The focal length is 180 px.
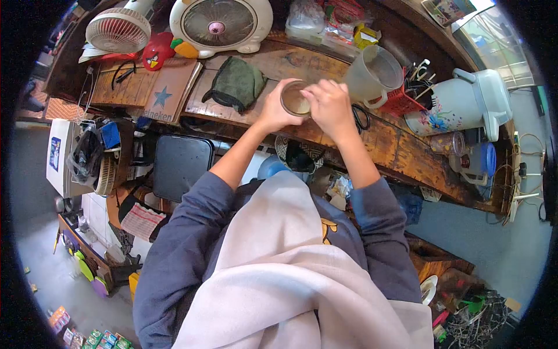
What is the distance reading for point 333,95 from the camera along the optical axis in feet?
0.836

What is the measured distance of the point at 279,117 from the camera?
0.352 meters

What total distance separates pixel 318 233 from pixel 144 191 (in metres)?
1.127

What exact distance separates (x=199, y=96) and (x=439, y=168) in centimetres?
90.5

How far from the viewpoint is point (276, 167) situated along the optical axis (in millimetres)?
1120

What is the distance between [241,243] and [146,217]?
744 mm

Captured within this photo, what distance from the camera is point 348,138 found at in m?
0.281

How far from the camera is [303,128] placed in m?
0.467

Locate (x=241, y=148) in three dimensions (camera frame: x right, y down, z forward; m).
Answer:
(-0.084, -0.063, 0.346)

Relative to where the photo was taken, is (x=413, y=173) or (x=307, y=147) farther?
(x=307, y=147)

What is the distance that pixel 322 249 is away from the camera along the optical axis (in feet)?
0.592

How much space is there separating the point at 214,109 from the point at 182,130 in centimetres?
56.9

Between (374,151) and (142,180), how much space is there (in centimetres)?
117.4

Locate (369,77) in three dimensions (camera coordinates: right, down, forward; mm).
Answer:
(234, -278, 387)

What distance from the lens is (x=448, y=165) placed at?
20.90 inches

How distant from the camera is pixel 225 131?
861 mm

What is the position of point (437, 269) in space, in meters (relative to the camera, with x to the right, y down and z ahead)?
(0.791, 0.461, 0.573)

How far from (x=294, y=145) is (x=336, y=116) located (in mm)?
472

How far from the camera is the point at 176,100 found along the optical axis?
0.400 m
